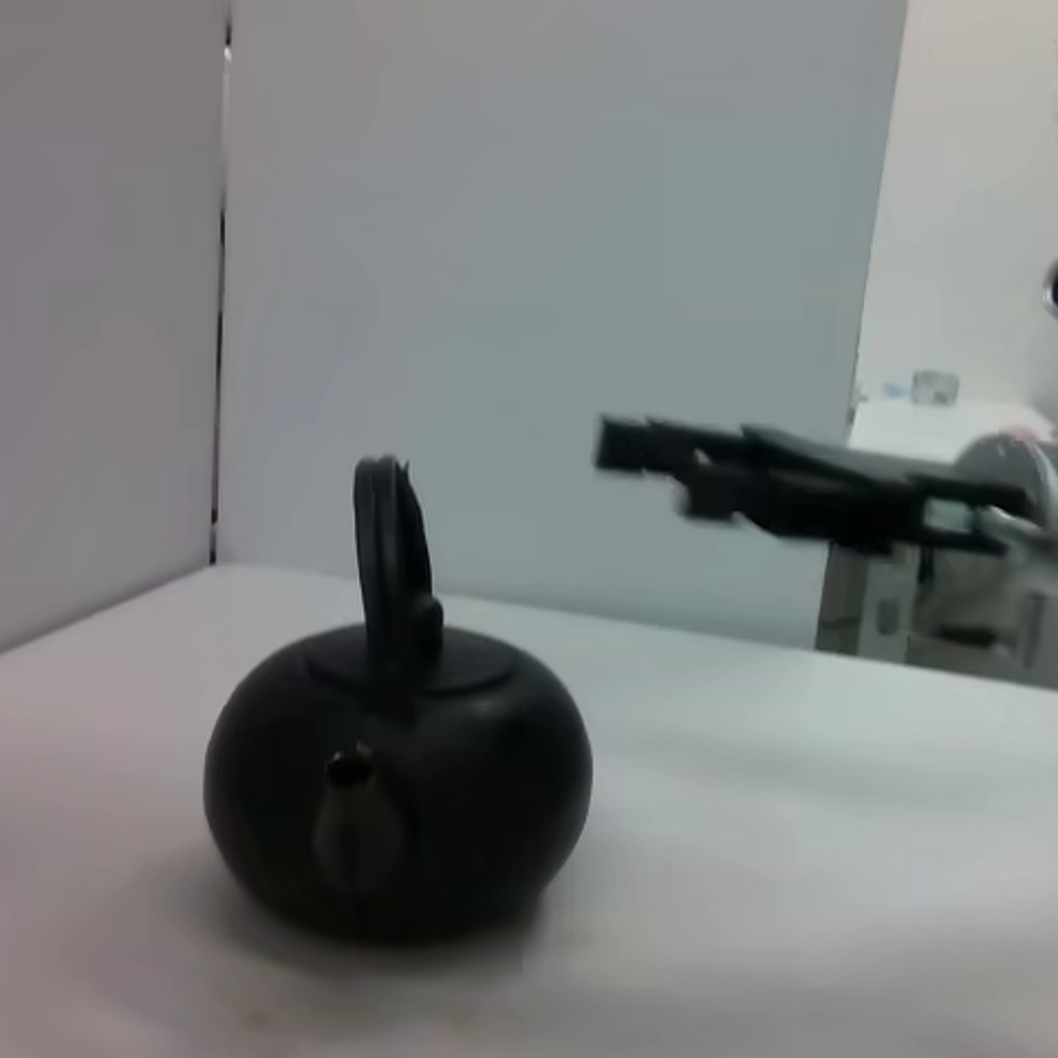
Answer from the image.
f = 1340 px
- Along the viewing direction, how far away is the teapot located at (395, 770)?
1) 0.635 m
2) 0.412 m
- 2
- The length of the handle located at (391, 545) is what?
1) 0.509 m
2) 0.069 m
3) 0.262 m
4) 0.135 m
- 2
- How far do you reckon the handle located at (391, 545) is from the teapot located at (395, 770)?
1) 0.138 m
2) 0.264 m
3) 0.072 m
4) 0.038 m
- 3
